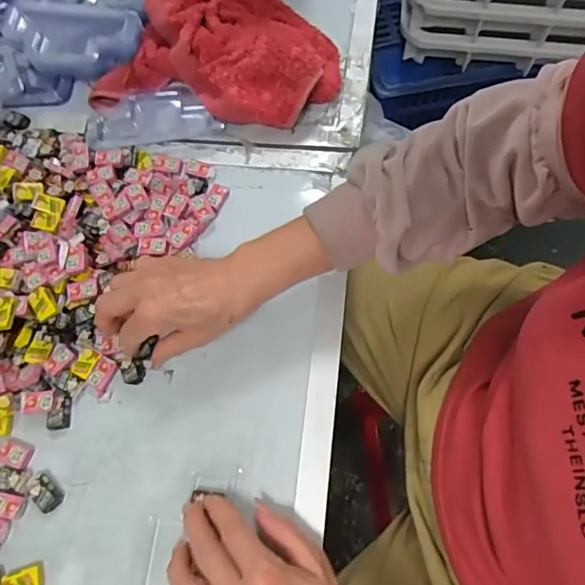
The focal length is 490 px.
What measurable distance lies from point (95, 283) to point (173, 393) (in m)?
0.121

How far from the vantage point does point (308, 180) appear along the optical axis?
1.602 ft

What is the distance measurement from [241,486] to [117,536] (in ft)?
0.333

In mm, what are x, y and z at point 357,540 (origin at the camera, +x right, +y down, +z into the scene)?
(122, 460, 938)

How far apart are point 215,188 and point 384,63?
0.507 metres

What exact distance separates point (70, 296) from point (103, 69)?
262 mm

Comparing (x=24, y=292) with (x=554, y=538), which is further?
(x=24, y=292)

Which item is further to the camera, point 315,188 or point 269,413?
point 315,188

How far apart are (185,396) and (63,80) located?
1.243ft

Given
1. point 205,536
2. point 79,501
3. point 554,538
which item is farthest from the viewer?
point 79,501

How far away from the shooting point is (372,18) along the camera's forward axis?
55.1cm

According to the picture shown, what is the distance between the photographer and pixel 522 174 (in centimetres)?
29.5

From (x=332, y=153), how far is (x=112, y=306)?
0.851ft

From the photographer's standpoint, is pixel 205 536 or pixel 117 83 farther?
pixel 117 83

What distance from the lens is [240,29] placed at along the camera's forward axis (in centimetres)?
51.9

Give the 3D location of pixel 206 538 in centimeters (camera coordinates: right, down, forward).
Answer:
(-6.1, 17.4, 36.1)

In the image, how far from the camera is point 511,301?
454 mm

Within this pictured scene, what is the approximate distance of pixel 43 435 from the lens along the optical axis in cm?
42.2

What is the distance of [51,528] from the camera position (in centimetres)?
39.7

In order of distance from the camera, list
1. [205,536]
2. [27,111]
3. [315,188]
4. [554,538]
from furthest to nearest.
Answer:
[27,111] > [315,188] > [205,536] > [554,538]

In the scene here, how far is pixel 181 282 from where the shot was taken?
1.251 feet

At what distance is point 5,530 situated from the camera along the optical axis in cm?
39.5

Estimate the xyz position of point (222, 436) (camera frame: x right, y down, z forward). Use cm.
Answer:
(-5.7, 11.8, 41.5)
